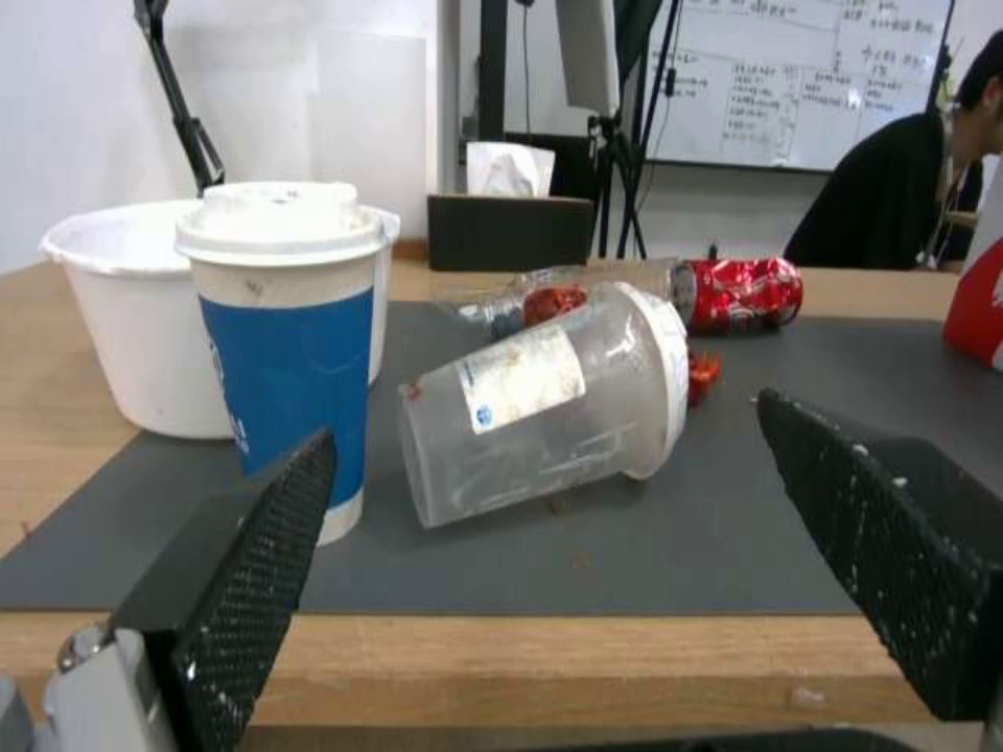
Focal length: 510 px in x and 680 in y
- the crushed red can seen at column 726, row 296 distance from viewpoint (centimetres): 51.0
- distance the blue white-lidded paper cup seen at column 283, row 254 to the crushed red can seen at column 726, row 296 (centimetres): 44.6
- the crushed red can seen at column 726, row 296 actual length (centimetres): 14.0
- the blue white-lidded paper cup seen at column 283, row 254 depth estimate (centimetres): 19.3
